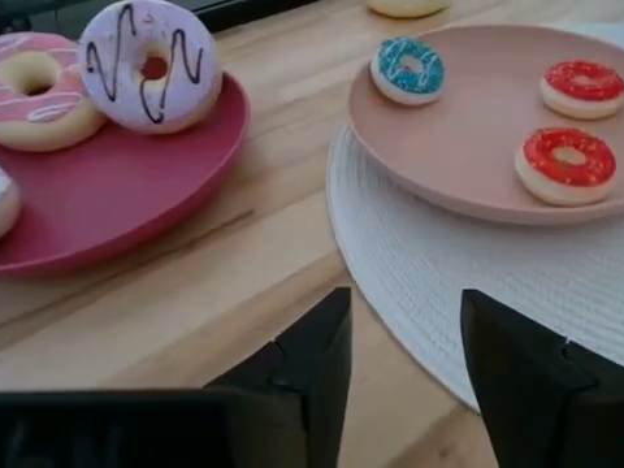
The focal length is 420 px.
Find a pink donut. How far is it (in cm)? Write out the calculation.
Position in the image: (142, 30)
Edges: (82, 66), (219, 66)
Span in the image = 219 - 82 = 137 px
Actual span ≈ 7.9 cm
Depth = focal length * actual span / span in the image = 420 * 7.9 / 137 = 24.2 cm
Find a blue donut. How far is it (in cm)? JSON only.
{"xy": [420, 82], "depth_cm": 26.8}
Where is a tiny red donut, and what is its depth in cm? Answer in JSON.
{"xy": [588, 79], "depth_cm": 26.4}
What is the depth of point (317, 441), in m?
0.070
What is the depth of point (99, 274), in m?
0.209
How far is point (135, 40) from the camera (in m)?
0.256
